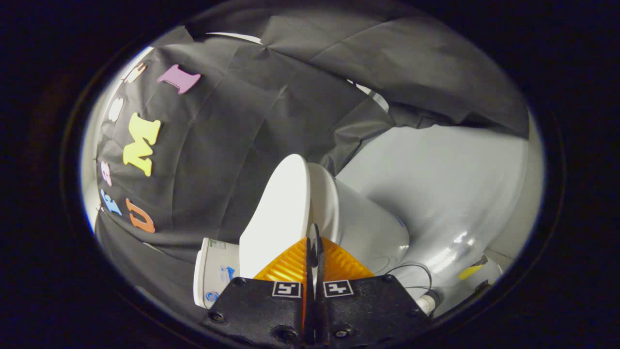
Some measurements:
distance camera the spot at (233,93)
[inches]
24.6
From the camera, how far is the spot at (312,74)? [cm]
62.1
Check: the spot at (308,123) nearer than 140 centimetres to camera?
Yes
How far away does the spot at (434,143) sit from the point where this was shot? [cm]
48.6
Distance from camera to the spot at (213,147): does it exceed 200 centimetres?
No
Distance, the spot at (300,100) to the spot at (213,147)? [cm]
55.9
